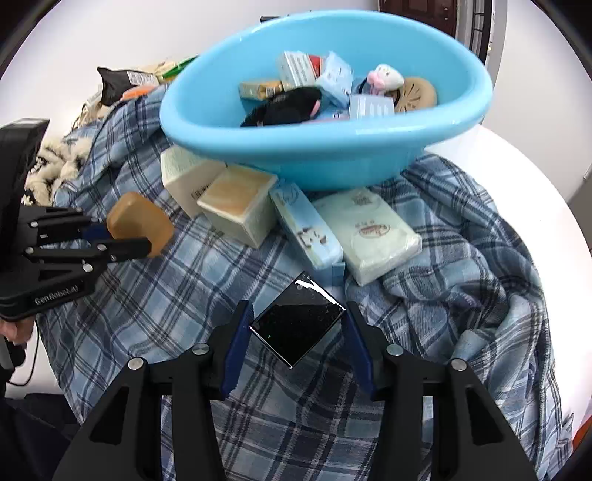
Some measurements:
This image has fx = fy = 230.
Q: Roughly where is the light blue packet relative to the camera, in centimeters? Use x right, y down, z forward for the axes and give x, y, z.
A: (0.8, -1.2, 14.7)
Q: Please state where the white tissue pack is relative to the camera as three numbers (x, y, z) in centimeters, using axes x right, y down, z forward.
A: (4.9, -0.9, 14.3)
